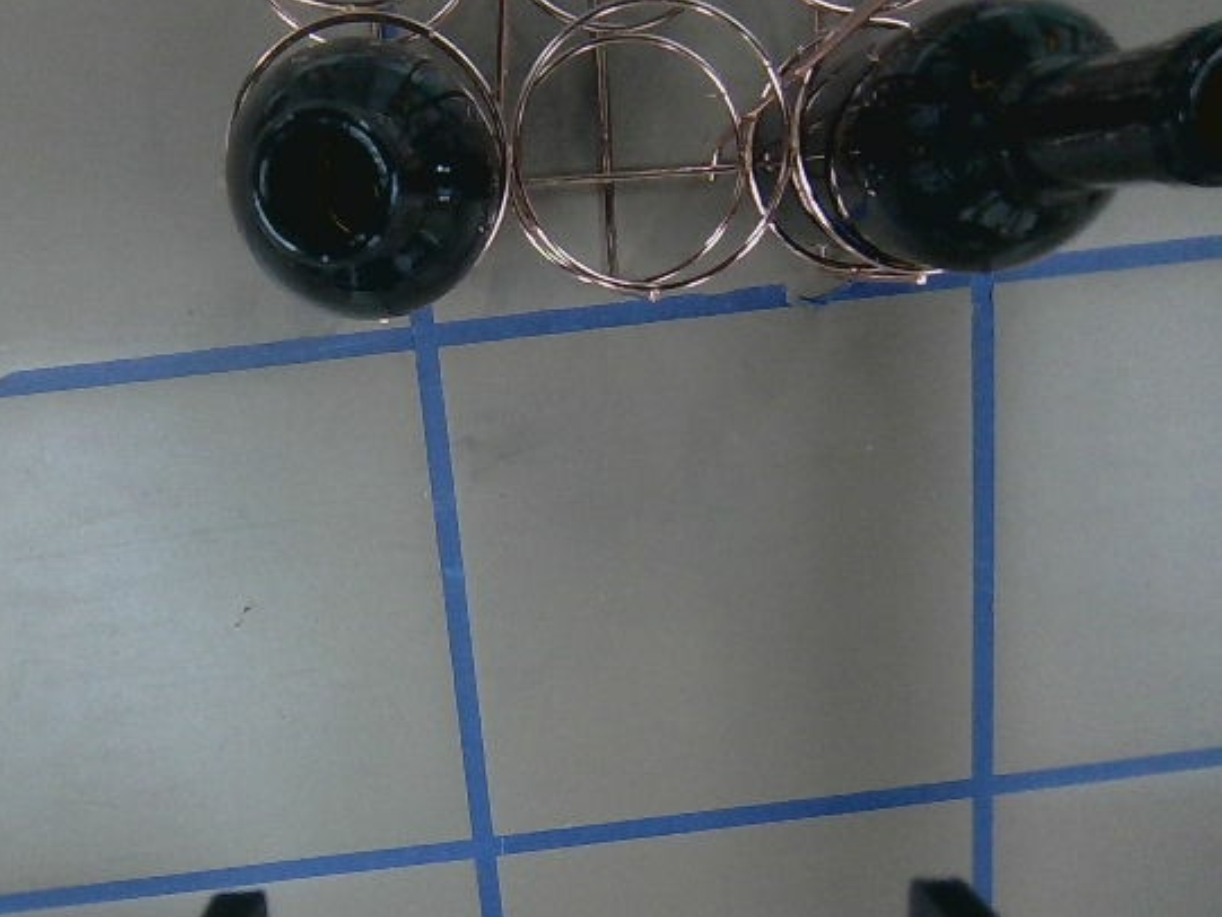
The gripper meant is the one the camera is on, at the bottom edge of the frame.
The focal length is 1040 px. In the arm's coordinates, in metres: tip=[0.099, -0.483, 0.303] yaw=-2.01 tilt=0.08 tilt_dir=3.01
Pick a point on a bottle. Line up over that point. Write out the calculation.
Bottle: pixel (367, 159)
Spot straight below the gripper: (516, 538)
Gap right in the picture ≈ -0.032 m
Gap up in the picture ≈ 0.118 m
Picture right, in the arm's axes = (cos(yaw), sin(yaw)) = (cos(-2.01), sin(-2.01)) = (-0.425, -0.905)
Picture up, in the arm's axes = (-sin(yaw), cos(yaw)) = (0.905, -0.425)
Move = gap right · picture right + gap up · picture up = -0.032 · (-0.425, -0.905) + 0.118 · (0.905, -0.425) = (0.120, -0.021) m
Target = tip + move = (0.099, -0.483) + (0.120, -0.021) = (0.219, -0.504) m
Length of the move = √(0.120² + (-0.021)²) = 0.122 m
Lined up to begin with (within 0.02 m)? 0.122 ≥ 0.02, so no
